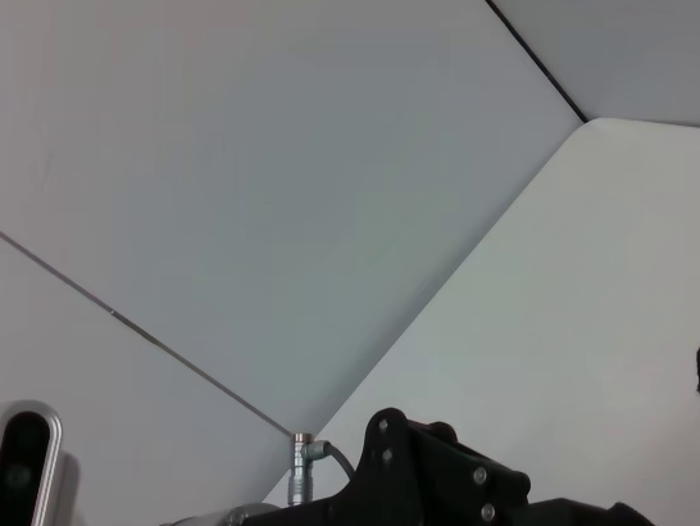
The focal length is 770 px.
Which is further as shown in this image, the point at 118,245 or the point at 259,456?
the point at 259,456

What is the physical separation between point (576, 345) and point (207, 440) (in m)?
0.331

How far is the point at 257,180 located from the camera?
2.104 ft

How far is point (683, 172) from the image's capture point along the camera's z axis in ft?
1.898

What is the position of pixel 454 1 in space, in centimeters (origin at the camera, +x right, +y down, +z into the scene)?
(9.0, -22.4, 66.5)

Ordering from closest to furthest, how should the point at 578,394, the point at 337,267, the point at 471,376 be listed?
the point at 578,394, the point at 471,376, the point at 337,267

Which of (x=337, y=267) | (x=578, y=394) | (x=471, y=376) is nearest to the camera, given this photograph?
(x=578, y=394)

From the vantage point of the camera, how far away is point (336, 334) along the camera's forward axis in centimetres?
70.4

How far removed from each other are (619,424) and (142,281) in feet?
1.228

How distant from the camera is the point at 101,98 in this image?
58.2 cm

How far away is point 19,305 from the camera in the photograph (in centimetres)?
59.9

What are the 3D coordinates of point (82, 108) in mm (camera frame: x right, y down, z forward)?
(-197, -114, 579)

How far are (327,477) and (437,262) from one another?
0.717 ft

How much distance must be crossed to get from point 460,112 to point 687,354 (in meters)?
0.314

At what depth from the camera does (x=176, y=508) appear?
68.9 centimetres

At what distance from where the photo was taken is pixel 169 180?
616 mm

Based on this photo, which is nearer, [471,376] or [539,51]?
[471,376]

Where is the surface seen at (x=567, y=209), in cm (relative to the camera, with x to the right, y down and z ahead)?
(18.3, -4.5, 65.3)

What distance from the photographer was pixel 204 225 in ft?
2.084

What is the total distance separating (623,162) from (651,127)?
3.9cm

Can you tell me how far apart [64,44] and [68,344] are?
228mm

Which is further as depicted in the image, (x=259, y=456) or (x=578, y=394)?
(x=259, y=456)

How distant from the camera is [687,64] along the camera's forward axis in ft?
1.806
